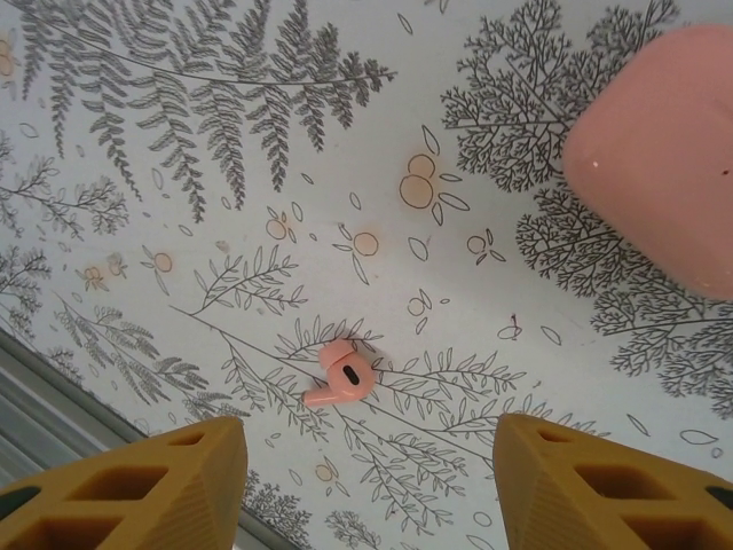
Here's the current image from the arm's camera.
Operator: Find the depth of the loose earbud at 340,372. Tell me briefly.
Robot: The depth is 152 millimetres.
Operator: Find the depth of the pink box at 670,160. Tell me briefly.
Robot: The depth is 98 millimetres.
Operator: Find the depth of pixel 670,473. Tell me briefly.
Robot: The depth is 67 millimetres.
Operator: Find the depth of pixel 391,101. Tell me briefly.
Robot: The depth is 135 millimetres.
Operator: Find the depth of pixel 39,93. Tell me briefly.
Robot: The depth is 183 millimetres.
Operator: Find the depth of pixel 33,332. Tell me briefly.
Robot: The depth is 224 millimetres.
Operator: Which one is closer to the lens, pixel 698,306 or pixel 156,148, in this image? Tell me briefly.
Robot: Looks like pixel 698,306.
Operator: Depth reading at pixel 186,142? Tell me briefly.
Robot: The depth is 164 millimetres.
